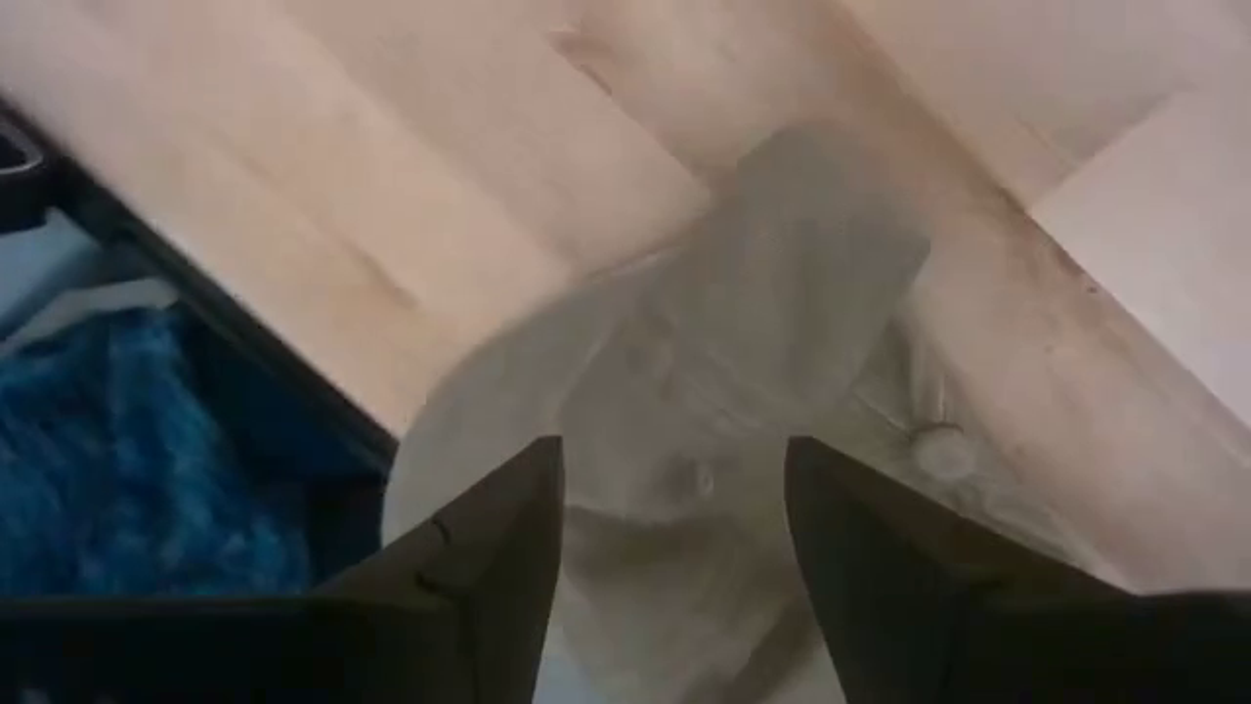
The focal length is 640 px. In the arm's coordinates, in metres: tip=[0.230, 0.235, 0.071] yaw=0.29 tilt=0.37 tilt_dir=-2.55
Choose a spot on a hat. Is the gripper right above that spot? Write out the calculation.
Hat: pixel (765, 294)
Where the gripper would land: (752, 314)
Error right in the picture ≈ 0.003 m
Error up in the picture ≈ 0.005 m
Picture right, in the arm's axes = (cos(yaw), sin(yaw)) = (cos(0.29), sin(0.29)) = (0.958, 0.286)
Picture up, in the arm's axes = (-sin(yaw), cos(yaw)) = (-0.286, 0.958)
Move = error right · picture right + error up · picture up = 0.003 · (0.958, 0.286) + 0.005 · (-0.286, 0.958) = (0.001, 0.006) m
New position = tip + move = (0.230, 0.235) + (0.001, 0.006) = (0.231, 0.241) m
Distance to move = √(0.001² + 0.006²) = 0.006 m
Lined up (within 0.02 m)? 0.006 < 0.02, so yes
